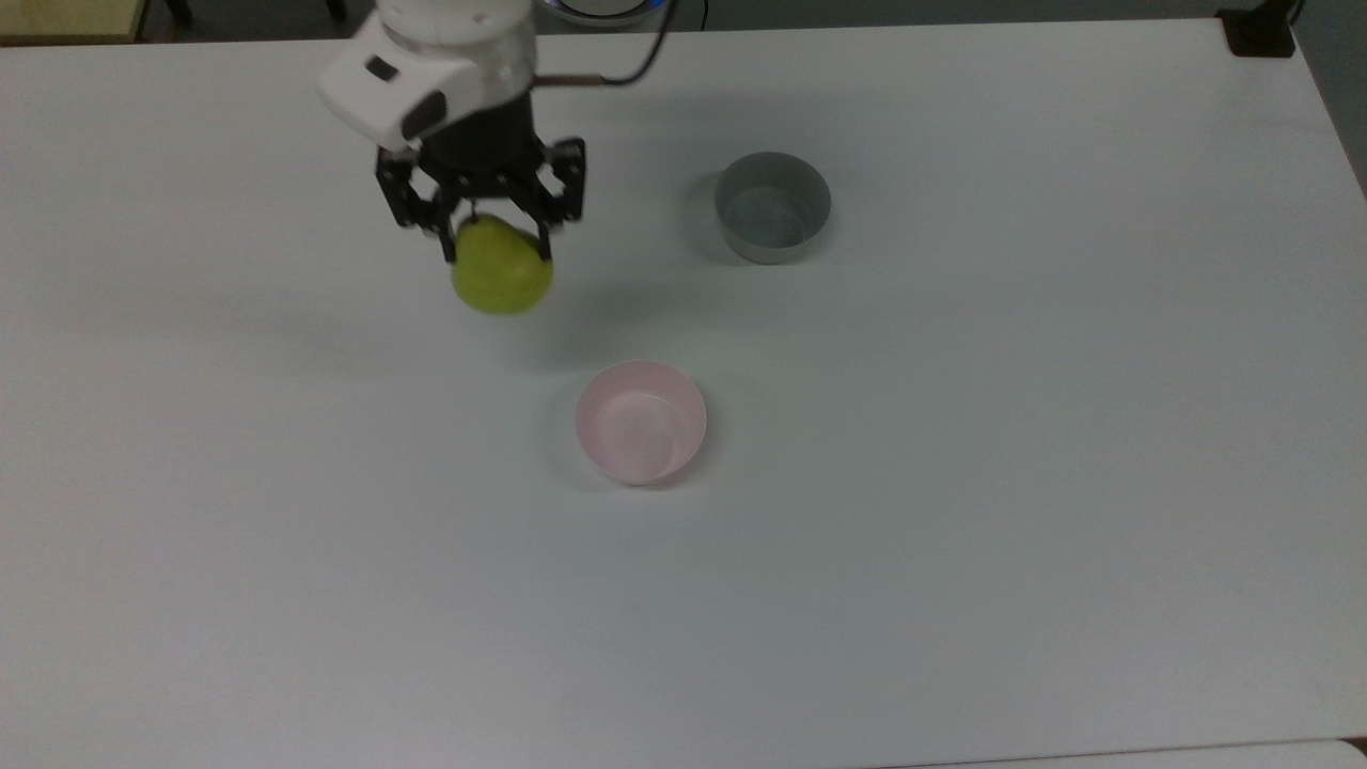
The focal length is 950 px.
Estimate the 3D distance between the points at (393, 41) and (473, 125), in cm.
6.7
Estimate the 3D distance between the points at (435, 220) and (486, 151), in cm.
10.2
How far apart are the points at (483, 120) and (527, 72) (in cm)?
3.9
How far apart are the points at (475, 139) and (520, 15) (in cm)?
8.6
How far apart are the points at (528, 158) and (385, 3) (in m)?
0.15
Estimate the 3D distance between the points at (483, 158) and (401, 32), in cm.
9.9
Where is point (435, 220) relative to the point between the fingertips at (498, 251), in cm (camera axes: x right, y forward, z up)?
-3.5, -5.2, 1.5
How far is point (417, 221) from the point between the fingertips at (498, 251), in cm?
6.9
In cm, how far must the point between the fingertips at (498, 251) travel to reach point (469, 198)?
7.2
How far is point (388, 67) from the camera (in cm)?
53.1
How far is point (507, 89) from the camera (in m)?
0.56
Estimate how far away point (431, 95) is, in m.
0.53
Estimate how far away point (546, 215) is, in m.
0.69
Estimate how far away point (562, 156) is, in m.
0.65
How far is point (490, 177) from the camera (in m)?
0.65
